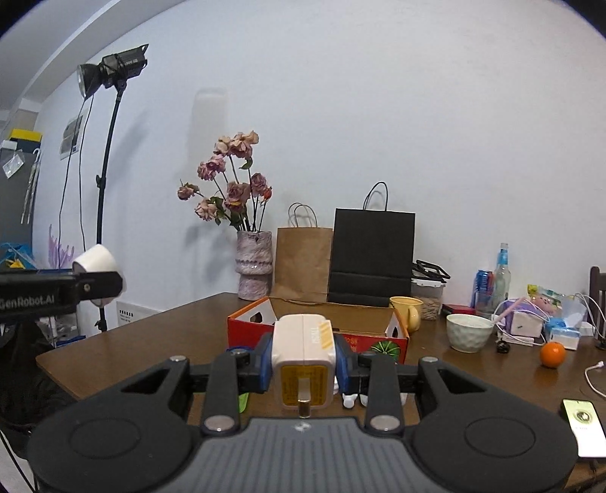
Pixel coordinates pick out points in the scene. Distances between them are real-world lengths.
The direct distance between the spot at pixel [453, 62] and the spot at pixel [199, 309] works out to one hundred thirty-one centimetres.
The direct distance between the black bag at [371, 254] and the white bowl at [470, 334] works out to forty centimetres.
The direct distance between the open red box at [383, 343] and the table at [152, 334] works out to fifty centimetres.
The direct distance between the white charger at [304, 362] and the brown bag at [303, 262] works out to eighty-four centimetres.
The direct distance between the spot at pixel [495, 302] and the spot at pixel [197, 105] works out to one hundred forty-six centimetres.
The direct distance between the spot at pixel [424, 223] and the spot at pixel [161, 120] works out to one hundred thirty-one centimetres.
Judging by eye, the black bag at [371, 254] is eighty-four centimetres from the camera.
